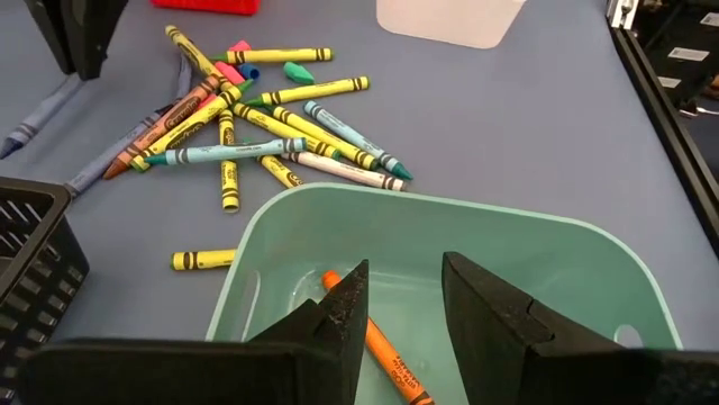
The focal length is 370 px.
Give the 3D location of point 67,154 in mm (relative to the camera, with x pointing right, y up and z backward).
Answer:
(-178, 31, -217)

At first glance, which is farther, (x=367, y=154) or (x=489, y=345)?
(x=367, y=154)

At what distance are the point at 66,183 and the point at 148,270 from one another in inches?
2.92

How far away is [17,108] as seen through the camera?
9.19 inches

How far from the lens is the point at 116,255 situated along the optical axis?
0.185m

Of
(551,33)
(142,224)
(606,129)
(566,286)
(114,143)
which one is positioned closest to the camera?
(566,286)

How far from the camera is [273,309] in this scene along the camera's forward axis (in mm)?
164

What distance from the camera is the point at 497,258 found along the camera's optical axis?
0.555 feet

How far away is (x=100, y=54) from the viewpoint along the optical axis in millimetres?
225

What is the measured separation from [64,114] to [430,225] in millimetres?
247

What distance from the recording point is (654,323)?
13.0 cm

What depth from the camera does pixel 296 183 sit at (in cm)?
21.3

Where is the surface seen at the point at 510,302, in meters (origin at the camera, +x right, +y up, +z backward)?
(0.029, -0.019, -0.071)

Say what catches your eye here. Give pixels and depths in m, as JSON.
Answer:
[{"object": "orange crayon", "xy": [388, 354], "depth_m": 0.158}]

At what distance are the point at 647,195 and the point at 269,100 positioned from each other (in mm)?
265

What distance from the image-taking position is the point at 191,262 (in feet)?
0.591

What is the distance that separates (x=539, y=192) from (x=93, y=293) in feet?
0.842

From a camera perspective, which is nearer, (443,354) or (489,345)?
(489,345)
